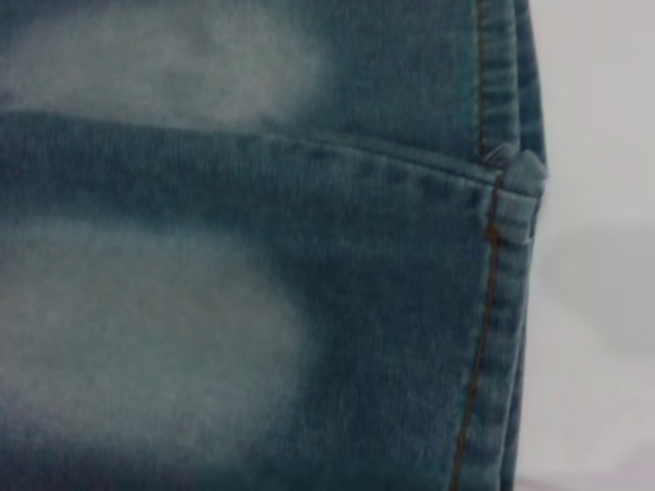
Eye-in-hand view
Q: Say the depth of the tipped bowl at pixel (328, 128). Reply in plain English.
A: This image doesn't seem to have a tipped bowl in it.
Q: Give a pixel on a stitched hem, and its distance along the optical axis in inches.
A: (501, 308), 9.2 inches
